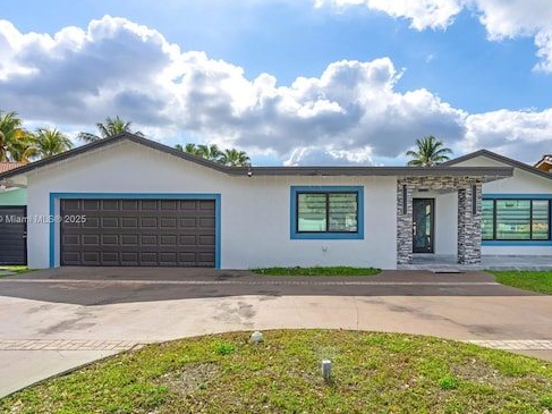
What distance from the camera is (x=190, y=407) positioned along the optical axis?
2.99 metres

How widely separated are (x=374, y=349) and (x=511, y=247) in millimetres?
12600

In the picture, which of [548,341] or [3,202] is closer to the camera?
[548,341]

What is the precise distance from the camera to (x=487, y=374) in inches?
132

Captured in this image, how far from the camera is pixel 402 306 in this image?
646 centimetres

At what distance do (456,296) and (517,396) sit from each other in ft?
15.4

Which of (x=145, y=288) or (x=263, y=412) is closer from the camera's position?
(x=263, y=412)

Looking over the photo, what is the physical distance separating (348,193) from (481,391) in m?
8.53

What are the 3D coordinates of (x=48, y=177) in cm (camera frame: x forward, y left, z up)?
(1226, 746, 94)

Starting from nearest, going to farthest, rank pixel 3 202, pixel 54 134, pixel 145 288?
1. pixel 145 288
2. pixel 3 202
3. pixel 54 134

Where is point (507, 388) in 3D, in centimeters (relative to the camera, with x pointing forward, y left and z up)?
(306, -217, -170)

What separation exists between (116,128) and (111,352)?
30.5 meters

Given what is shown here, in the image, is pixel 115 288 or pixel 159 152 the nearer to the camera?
pixel 115 288

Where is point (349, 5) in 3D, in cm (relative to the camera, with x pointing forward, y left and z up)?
(1132, -240, 645)

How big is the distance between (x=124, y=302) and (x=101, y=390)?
13.2ft

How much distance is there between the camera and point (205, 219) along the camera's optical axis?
462 inches

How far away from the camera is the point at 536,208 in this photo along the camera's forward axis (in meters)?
13.4

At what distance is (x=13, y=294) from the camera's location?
7.98 meters

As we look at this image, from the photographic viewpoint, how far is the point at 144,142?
1151 centimetres

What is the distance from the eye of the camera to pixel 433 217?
13.9 m

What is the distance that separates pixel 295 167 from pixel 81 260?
7.83m

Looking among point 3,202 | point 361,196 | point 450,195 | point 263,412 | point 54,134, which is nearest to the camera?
point 263,412

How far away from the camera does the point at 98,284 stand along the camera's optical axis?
914cm
